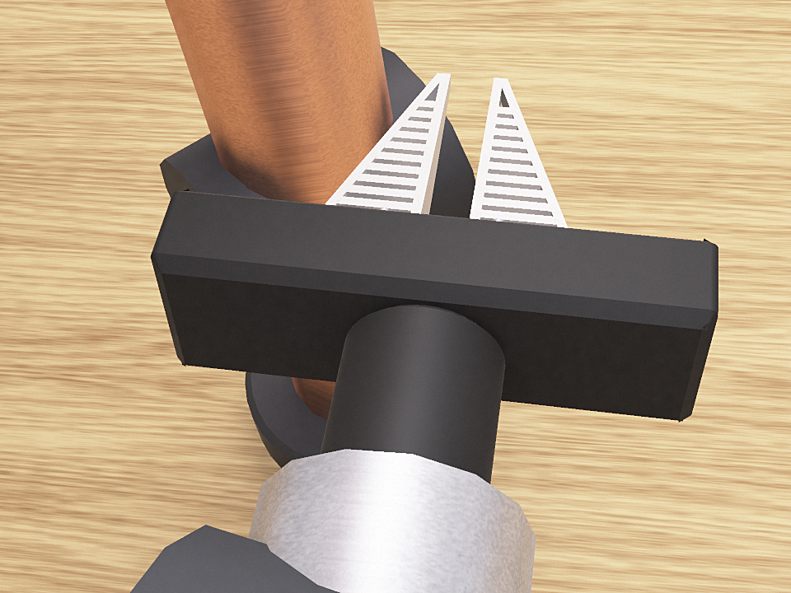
Pixel (248, 374) appears at a camera distance of 71.4 cm.
The distance between the camera and pixel (288, 427) comes out to 69.2 cm.
The distance between the lens and pixel (247, 100) is 48.3 cm.
Between pixel (248, 374) and pixel (77, 332), the distance is 13.0 cm.
Pixel (189, 63) appears at a camera distance of 48.8 cm.
